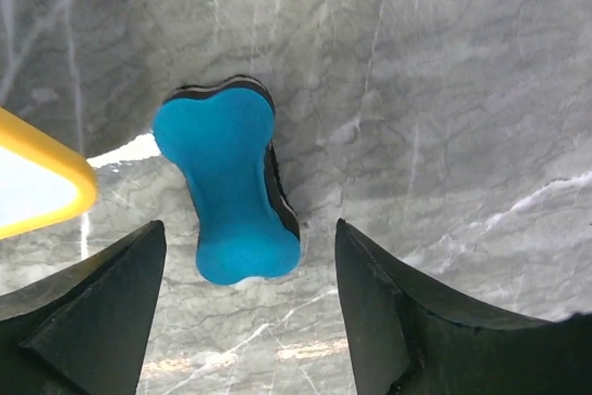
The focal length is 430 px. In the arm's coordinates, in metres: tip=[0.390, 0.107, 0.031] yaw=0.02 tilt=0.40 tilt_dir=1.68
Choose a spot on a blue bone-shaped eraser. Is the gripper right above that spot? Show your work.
Blue bone-shaped eraser: pixel (226, 181)
Spot straight below the gripper: (248, 231)
Offset right in the picture ~ -0.007 m
Offset up in the picture ~ 0.020 m
Picture right, in the arm's axes = (cos(yaw), sin(yaw)) = (cos(0.02), sin(0.02)) = (1.000, 0.020)
Picture up, in the arm's axes = (-sin(yaw), cos(yaw)) = (-0.020, 1.000)
Move = offset right * picture right + offset up * picture up = -0.007 * (1.000, 0.020) + 0.020 * (-0.020, 1.000) = (-0.007, 0.020) m
Target = tip + move = (0.390, 0.107) + (-0.007, 0.020) = (0.383, 0.127) m
Distance to move = sqrt((-0.007)**2 + 0.020**2) = 0.021 m
Lined up (within 0.02 m)? 0.021 >= 0.02, so no
